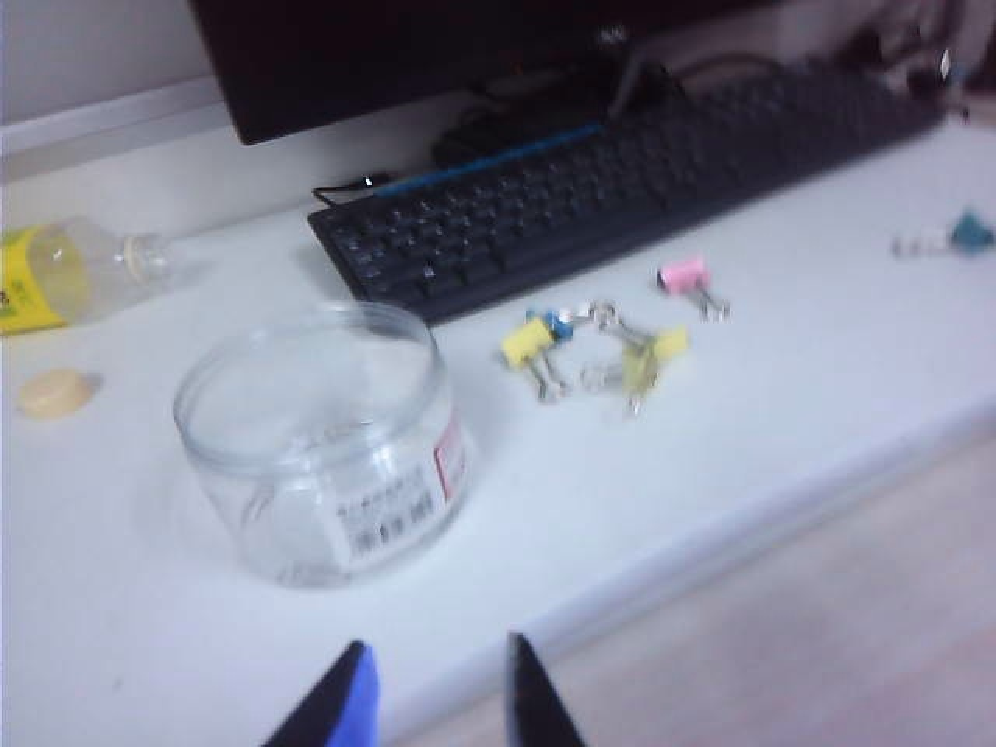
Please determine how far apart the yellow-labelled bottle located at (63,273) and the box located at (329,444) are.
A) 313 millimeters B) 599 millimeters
A) 313 millimeters
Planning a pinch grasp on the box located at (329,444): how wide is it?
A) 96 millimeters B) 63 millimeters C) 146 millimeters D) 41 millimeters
A) 96 millimeters
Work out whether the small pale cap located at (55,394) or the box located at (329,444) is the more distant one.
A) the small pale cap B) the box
A) the small pale cap
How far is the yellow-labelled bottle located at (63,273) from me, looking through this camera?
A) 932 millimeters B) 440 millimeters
B) 440 millimeters
